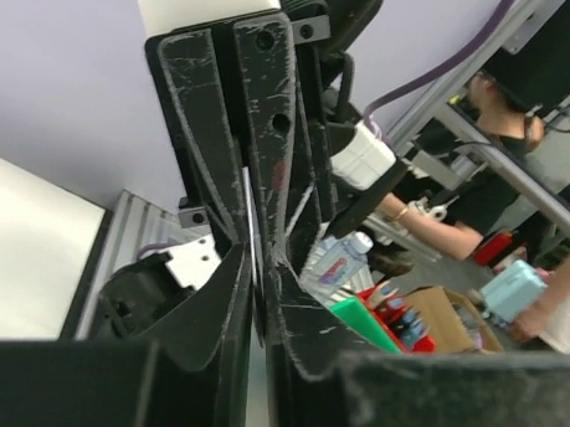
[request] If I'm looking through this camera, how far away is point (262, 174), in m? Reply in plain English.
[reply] The distance from the camera to point (262, 174) is 0.185 m.
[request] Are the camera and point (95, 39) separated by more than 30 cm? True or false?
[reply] true
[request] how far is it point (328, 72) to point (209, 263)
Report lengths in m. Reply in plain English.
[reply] The 3D distance between point (328, 72) and point (209, 263) comes to 0.256 m.
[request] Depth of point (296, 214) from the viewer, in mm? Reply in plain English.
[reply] Point (296, 214) is at a depth of 209 mm.
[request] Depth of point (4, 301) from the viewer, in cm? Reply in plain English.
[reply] In this image, the depth of point (4, 301) is roughly 51.3 cm.
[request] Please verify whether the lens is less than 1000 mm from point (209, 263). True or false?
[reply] true
